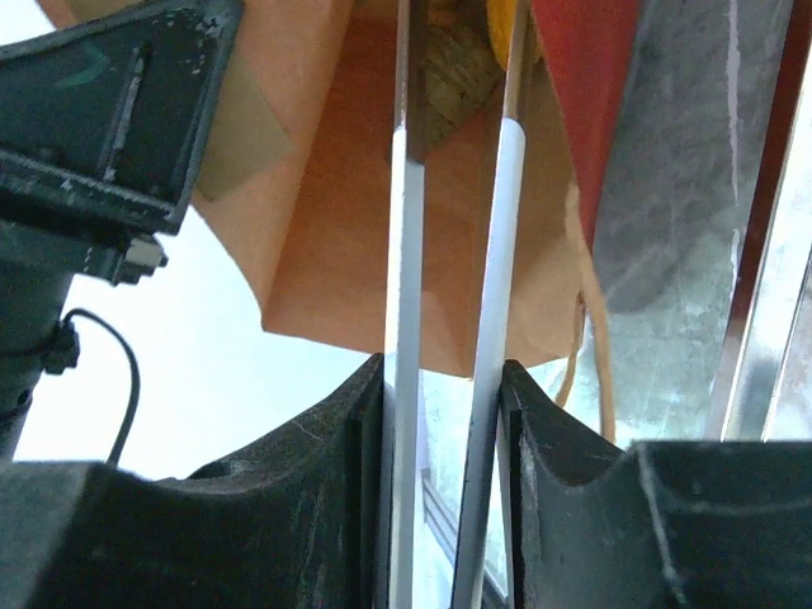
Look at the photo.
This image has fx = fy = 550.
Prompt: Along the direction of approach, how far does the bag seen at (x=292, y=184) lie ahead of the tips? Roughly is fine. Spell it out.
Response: Eleven centimetres

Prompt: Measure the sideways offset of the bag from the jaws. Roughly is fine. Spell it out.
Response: Seven centimetres left

